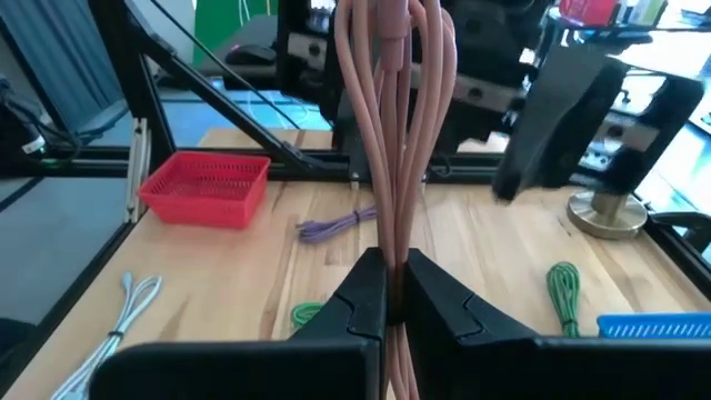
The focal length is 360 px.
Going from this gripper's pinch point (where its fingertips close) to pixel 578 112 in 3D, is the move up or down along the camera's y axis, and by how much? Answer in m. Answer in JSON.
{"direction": "up", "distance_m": 0.054}

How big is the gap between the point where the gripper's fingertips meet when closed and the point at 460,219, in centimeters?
44.0

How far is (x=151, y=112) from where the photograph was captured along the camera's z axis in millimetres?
531

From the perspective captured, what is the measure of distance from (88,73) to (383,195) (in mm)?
3269

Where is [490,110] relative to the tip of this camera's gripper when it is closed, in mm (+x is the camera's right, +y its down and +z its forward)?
(51, -62, 64)

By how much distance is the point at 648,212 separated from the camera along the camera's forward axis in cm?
50.2

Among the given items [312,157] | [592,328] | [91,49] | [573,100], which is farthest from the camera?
[91,49]

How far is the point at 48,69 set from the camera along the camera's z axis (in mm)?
2201

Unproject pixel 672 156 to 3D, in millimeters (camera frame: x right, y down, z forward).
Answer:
(2131, -305, 2444)

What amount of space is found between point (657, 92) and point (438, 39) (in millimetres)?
120

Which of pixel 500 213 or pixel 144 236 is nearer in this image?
pixel 144 236

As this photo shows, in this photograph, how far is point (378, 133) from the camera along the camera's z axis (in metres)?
0.090

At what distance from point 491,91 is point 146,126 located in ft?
1.764

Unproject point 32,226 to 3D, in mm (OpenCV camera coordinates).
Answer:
(-1617, 126, 1742)

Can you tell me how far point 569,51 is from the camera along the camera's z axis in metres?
0.138

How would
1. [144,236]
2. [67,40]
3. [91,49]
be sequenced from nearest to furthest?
[144,236] < [67,40] < [91,49]

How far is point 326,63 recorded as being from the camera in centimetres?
17.5

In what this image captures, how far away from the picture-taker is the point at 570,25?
1.963 m

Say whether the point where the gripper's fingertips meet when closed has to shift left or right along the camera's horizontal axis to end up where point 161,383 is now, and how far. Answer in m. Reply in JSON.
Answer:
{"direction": "left", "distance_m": 0.030}

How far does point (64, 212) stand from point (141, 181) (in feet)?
5.843

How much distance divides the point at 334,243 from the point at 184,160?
0.279m

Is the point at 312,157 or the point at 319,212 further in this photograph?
the point at 312,157

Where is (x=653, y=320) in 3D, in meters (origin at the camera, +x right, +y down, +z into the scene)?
(0.274, 0.113, 0.334)

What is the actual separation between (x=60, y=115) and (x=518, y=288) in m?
2.927

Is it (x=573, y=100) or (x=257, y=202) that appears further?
(x=257, y=202)

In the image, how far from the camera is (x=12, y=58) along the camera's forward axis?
6.630 ft

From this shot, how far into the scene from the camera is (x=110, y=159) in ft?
2.060
